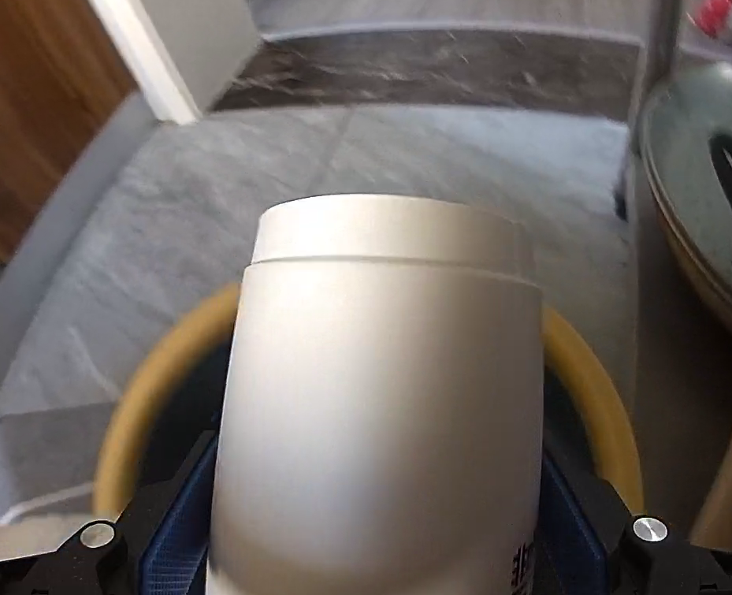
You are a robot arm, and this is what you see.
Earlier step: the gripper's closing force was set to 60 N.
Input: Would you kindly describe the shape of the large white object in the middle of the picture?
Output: It is roughly cylindrical, with a slightly narrower band at its far end.
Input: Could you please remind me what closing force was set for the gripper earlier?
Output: 60 N
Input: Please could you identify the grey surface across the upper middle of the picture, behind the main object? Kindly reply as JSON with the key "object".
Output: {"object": "tiled floor"}
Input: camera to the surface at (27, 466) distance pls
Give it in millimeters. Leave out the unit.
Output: 278
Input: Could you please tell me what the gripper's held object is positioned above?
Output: It is above a round, dark-inside container with a yellow rim.
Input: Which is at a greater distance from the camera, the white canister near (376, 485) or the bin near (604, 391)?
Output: bin
